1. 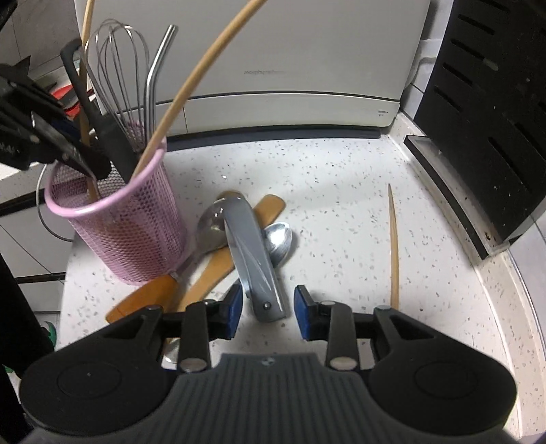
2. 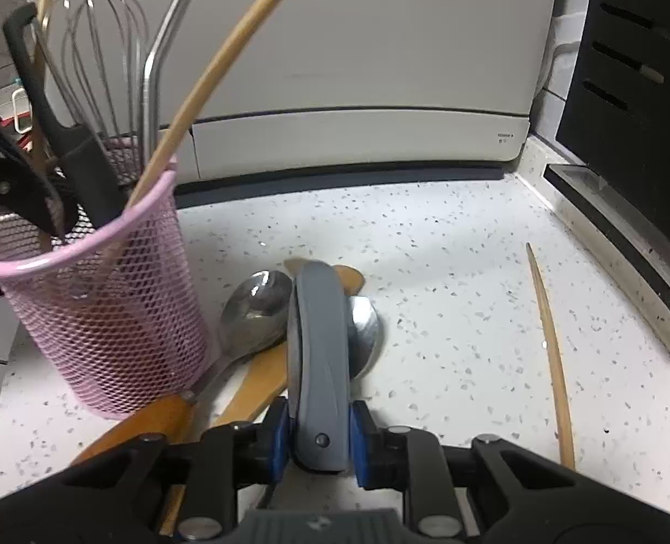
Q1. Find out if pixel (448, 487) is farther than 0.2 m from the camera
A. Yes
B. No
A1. B

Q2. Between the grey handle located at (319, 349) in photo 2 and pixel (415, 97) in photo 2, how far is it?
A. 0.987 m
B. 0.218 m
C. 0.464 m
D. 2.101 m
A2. B

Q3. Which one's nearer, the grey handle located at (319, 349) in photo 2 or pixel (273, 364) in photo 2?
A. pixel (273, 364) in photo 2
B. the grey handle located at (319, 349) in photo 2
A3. B

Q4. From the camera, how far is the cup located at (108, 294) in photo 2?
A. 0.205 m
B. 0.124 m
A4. B

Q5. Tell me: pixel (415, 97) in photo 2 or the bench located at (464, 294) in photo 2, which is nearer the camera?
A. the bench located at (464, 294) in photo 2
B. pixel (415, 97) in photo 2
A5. A

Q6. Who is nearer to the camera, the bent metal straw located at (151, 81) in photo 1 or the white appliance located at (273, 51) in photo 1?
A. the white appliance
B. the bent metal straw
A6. B

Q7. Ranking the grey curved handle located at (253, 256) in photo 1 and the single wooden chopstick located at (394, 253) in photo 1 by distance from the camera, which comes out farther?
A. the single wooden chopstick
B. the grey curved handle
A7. A

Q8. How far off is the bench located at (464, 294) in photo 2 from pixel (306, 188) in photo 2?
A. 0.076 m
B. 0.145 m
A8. B

